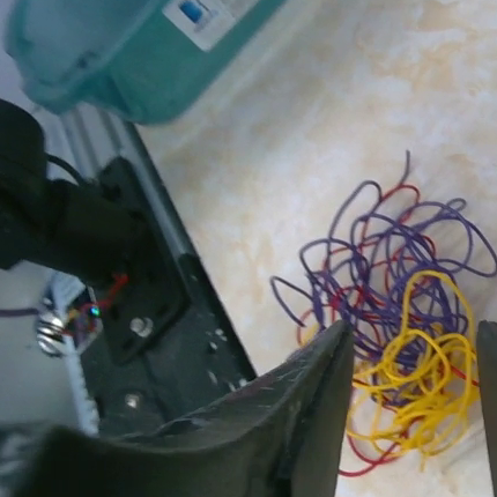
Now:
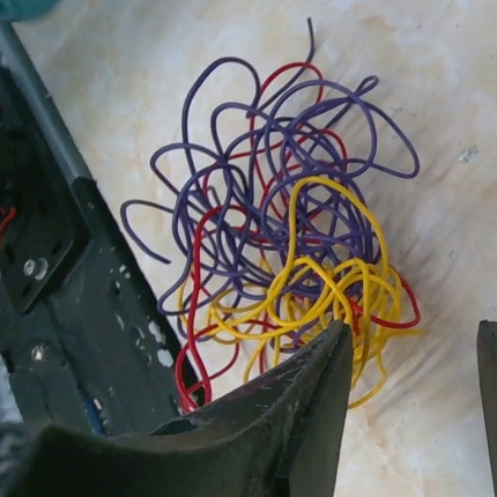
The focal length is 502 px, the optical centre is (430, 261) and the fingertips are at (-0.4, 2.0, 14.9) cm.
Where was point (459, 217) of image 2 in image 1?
out of view
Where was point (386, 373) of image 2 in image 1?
[463, 430]
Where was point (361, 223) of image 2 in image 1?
[451, 308]
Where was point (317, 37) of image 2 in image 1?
[411, 164]
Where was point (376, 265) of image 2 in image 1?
[464, 341]
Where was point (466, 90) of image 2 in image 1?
out of view
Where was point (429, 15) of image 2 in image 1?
out of view
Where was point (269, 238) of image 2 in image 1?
[379, 315]
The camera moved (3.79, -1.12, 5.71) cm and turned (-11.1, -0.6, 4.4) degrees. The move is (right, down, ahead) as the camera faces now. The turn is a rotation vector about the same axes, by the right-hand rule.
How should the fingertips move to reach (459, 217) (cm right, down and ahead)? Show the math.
In image 1: out of view, so can't triangulate
Depth: about 19.1 cm
Right of the camera = (x - centre x) * depth / focal length = (459 - 430) * 19.1 / 502 = 1.1 cm
Down from the camera = (y - centre y) * depth / focal length = (217 - 261) * 19.1 / 502 = -1.7 cm
Offset = (right, down, depth) - fingertips = (1.1, -1.7, 19.1) - (-0.4, 2.0, 14.9) = (1.5, -3.7, 4.2) cm
Would closing now pinch that exact spot? no
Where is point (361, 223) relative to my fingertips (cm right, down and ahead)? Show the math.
In image 1: (451, 308)
Lens distortion: small
Corrected for the turn = (451, 308) rotated by (11.1, 0.6, -4.4) degrees = (456, 209)
Parallax in x = 456 - 361 = 95 px
Pixels from centre = 456 - 430 = 26 px
Depth = (focal length * move right - pixels from centre * move ahead) / parallax = (502 * 3.79 - 26 * 5.71) / 95 = (1902.58 - 148.46) / 95 = 1754.12 / 95 = 18.5 cm
Right of the camera = (x - centre x) * depth / focal length = (361 - 430) * 18.5 / 502 = -2.5 cm
Down from the camera = (y - centre y) * depth / focal length = (223 - 261) * 18.5 / 502 = -1.4 cm
Offset = (right, down, depth) - fingertips = (-2.5, -1.4, 18.5) - (-0.4, 2.0, 14.9) = (-2.1, -3.4, 3.6) cm
Would closing now pinch that exact spot? no
